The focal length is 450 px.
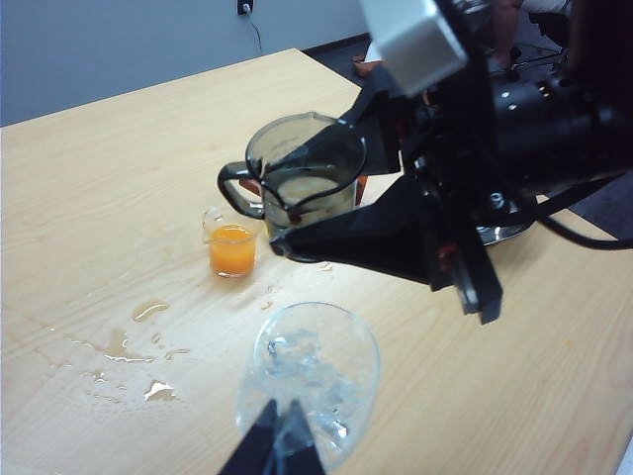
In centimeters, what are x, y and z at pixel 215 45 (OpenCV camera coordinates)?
(-52.7, -92.9, 216.4)

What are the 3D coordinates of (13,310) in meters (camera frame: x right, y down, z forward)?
(-0.301, 0.069, 0.435)

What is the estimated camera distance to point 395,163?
26.8cm

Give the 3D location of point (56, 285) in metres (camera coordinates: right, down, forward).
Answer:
(-0.274, 0.048, 0.461)

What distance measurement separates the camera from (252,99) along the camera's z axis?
0.772m

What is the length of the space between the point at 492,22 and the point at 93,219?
2796 mm

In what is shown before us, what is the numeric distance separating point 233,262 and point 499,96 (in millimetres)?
338

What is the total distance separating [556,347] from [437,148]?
1.262 ft

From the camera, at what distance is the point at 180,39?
201.5cm

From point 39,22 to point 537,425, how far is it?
1.905 meters

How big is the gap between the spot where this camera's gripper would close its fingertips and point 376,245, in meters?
0.132

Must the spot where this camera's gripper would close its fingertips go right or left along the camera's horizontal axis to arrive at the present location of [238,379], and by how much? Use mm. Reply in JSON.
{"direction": "left", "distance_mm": 71}

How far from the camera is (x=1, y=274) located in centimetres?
45.9

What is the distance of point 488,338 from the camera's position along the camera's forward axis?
49.3 cm

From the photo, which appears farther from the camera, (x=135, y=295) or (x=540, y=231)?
(x=540, y=231)

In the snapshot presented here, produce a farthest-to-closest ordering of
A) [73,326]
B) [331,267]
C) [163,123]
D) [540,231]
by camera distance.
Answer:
[163,123]
[540,231]
[331,267]
[73,326]

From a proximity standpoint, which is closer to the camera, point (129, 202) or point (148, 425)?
point (148, 425)

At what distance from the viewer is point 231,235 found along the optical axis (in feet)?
1.623

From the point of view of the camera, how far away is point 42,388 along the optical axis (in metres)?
0.388

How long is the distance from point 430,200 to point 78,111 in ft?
2.150

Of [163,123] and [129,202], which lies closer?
[129,202]

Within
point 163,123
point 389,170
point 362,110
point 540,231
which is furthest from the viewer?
point 163,123

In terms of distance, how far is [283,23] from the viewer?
237.6 centimetres

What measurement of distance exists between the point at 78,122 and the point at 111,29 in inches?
54.38

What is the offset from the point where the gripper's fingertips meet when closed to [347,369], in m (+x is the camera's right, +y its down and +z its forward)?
(0.032, 0.091, 0.348)

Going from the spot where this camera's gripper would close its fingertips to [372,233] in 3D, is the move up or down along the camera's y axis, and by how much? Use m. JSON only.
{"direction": "up", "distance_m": 0.040}

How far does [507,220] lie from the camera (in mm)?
217
